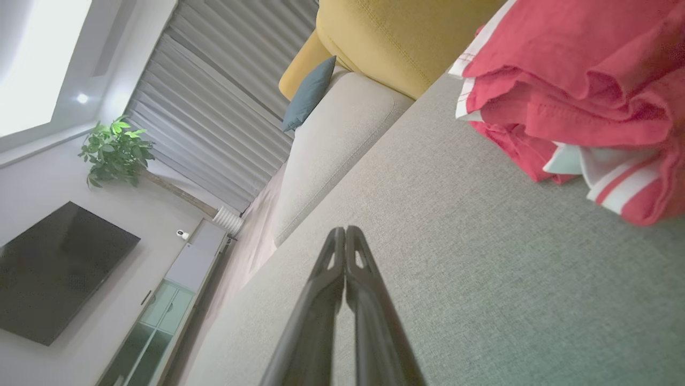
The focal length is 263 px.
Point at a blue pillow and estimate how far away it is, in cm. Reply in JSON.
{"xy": [309, 93], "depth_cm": 165.1}
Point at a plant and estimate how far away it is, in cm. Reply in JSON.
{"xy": [115, 152], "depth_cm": 289.8}
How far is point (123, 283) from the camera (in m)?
2.358
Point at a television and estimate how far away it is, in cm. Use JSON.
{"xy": [59, 268], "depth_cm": 203.0}
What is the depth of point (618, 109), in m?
0.111
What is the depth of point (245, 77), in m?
3.429
